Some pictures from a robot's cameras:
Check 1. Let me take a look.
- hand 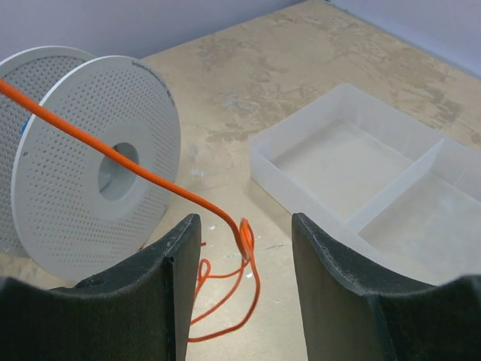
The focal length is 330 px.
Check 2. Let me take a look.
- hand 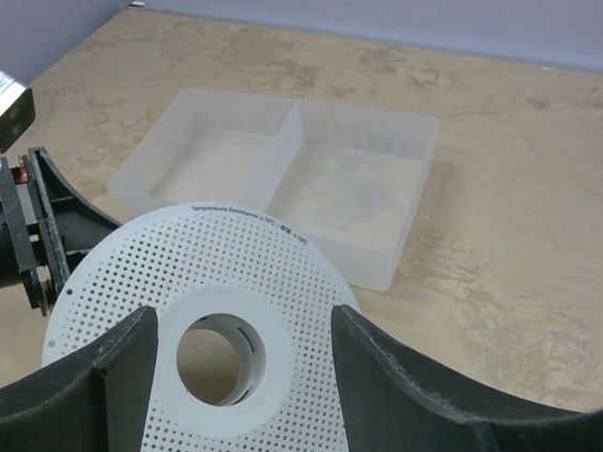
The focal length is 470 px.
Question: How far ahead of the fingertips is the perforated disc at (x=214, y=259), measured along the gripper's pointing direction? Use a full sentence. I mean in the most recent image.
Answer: Ignoring sideways offset, the perforated disc at (x=214, y=259) is ahead of the fingertips along the tool axis by 4.1 in.

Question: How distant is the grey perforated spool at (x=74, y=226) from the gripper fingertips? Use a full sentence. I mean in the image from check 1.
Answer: The distance from the fingertips to the grey perforated spool at (x=74, y=226) is 6.8 in.

